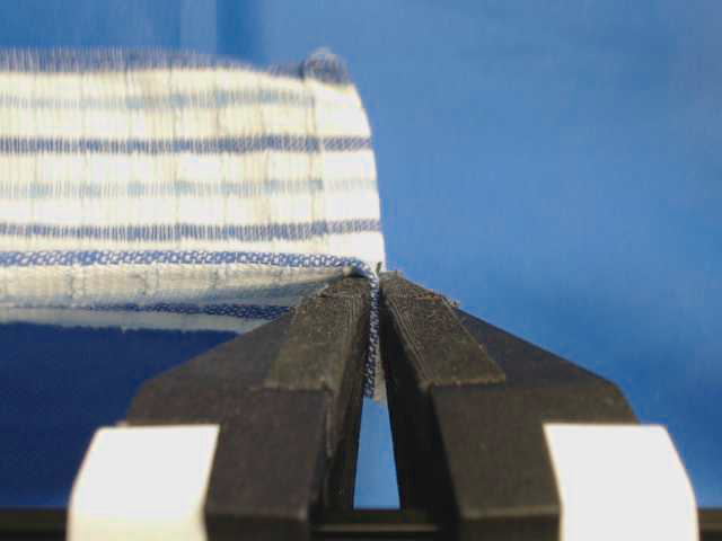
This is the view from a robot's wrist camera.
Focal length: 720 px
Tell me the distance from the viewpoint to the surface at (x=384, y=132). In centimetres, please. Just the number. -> 23.3
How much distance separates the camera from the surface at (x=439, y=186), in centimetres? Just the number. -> 23.2
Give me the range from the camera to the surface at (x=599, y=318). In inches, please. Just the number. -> 9.1
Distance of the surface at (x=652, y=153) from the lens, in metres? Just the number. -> 0.249
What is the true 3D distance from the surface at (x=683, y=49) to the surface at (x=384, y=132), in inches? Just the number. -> 4.7
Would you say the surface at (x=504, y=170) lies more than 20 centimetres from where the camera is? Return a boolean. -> True
